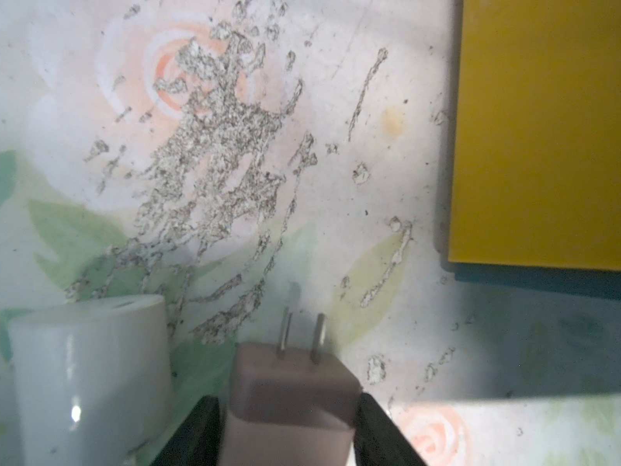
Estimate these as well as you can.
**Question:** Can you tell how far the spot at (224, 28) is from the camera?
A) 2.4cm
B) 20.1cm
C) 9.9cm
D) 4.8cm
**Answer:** C)

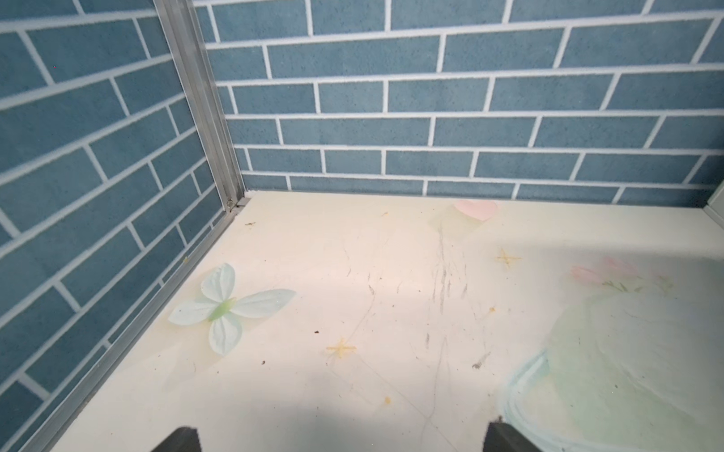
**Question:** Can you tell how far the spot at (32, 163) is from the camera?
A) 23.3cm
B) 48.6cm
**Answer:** A)

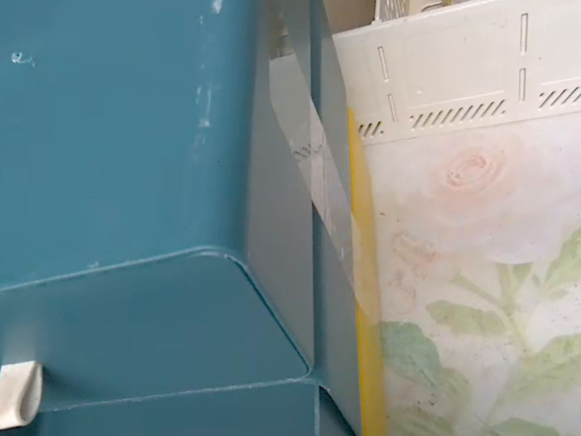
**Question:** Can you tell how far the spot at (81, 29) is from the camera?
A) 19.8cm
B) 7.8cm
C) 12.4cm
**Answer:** A)

